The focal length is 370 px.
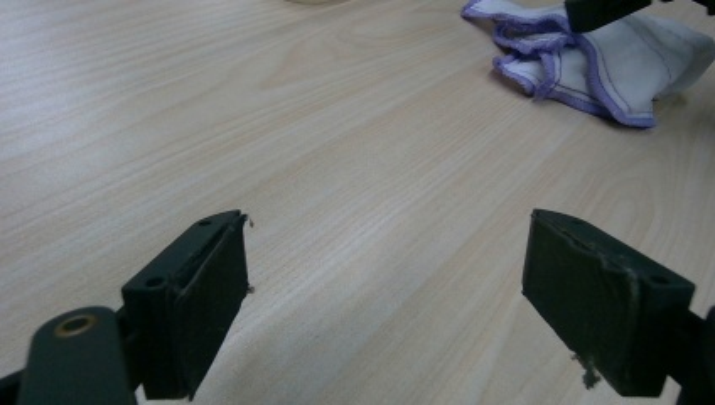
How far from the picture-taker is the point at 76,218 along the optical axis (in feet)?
0.443

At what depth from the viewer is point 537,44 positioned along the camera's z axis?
239 millimetres

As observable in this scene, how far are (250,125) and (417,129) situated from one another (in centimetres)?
8.8

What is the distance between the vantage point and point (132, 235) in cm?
13.5

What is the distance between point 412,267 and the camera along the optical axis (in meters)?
0.149

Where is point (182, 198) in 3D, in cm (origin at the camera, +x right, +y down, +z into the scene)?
(-7.1, -0.2, 14.9)

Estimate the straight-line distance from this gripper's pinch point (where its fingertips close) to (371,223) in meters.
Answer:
0.045

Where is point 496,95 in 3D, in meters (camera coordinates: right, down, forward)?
(0.090, -0.070, 0.237)

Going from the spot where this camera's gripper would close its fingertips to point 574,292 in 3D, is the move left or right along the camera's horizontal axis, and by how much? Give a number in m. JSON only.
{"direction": "right", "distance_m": 0.036}

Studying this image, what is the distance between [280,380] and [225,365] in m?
0.018

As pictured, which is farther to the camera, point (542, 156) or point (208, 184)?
point (542, 156)

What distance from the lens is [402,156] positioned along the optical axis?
187 millimetres

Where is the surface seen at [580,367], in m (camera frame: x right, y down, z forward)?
(0.083, 0.061, 0.136)

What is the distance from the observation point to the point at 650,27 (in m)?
0.243

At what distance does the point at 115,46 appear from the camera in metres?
0.198

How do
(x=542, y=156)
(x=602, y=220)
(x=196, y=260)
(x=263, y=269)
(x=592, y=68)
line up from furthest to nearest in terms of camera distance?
(x=592, y=68)
(x=542, y=156)
(x=602, y=220)
(x=263, y=269)
(x=196, y=260)

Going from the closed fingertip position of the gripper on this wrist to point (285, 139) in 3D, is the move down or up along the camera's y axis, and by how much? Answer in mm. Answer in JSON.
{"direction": "up", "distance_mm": 39}

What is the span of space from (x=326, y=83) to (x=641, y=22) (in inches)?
8.57

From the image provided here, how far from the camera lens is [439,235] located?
0.161 meters

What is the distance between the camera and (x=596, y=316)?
7.1 centimetres

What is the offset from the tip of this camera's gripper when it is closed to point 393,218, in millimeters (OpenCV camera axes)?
(6, -1, 48)

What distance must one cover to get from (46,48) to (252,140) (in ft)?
0.399

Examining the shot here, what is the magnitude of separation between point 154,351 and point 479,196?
15.3 centimetres

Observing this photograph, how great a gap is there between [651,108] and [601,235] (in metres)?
0.226

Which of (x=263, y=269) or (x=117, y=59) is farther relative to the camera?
(x=117, y=59)

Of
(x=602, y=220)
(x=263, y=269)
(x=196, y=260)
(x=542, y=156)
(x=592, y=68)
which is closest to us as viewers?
(x=196, y=260)

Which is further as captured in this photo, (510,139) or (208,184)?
(510,139)
